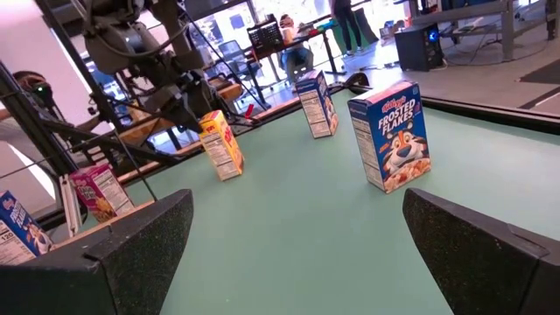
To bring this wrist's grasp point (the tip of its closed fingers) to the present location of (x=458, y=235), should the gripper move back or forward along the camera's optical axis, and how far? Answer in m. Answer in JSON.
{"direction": "back", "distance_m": 0.025}

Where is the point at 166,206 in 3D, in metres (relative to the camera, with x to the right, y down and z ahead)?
(-0.034, 0.015, 0.087)

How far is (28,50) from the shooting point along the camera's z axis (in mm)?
3090

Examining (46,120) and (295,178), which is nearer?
(295,178)

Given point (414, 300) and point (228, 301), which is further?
point (228, 301)

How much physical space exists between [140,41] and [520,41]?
3809mm

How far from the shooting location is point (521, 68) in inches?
94.39

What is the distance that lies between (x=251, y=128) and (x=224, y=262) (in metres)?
0.493

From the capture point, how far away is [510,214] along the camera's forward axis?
27.9cm

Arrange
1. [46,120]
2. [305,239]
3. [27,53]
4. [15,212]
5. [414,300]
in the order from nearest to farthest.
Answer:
1. [414,300]
2. [305,239]
3. [15,212]
4. [46,120]
5. [27,53]

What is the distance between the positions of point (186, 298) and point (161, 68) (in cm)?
35.8

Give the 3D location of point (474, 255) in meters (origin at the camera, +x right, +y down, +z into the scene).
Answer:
(0.054, 0.027, 0.079)

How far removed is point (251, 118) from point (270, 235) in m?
0.494

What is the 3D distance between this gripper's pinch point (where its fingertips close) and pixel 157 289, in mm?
57

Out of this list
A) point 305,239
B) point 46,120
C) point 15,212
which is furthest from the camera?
point 46,120

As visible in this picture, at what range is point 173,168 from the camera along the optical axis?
2.408ft

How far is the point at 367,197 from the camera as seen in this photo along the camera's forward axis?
0.375 m

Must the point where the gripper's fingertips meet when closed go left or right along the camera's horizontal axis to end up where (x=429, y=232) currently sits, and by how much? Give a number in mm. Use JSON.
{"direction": "right", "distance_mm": 41}

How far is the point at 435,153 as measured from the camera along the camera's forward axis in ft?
1.328

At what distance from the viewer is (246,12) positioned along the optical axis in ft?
10.853

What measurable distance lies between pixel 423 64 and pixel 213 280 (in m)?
3.479

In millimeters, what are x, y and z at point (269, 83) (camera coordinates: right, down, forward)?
(-122, -888, 3427)

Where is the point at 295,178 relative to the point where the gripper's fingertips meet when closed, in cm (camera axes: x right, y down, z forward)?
(1.6, 1.5, 37.2)

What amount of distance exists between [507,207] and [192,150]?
2.318 feet

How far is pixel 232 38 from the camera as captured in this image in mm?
3343

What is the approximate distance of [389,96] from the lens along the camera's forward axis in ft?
1.057

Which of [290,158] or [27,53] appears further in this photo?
[27,53]
